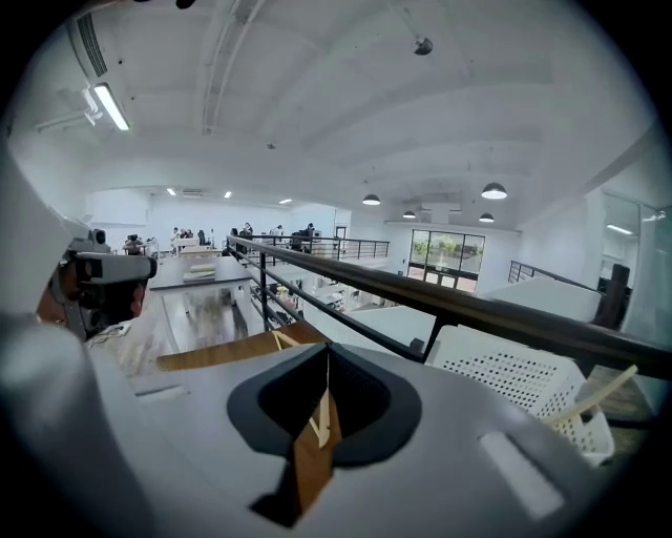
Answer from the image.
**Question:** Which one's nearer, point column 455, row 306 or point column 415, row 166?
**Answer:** point column 455, row 306

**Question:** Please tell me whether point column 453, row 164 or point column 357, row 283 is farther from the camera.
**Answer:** point column 453, row 164

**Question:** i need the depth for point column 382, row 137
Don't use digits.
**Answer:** three hundred two centimetres

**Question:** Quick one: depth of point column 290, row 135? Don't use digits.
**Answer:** three hundred sixteen centimetres

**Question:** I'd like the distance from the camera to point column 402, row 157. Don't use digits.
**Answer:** three hundred sixty-two centimetres

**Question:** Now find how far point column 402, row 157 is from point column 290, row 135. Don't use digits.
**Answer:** two hundred ninety-eight centimetres

